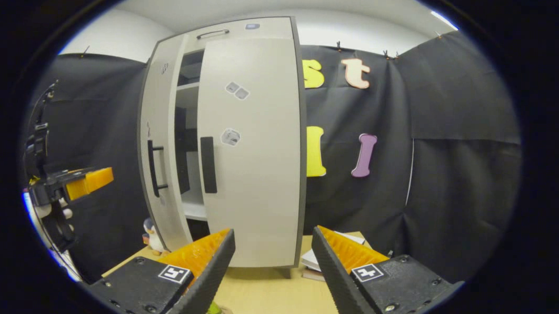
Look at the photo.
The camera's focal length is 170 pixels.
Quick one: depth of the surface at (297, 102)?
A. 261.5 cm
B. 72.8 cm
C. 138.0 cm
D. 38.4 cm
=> D.
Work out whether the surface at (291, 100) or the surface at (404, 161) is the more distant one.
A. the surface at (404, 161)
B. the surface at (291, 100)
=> A.
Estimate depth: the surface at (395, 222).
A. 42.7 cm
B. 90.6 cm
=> B.
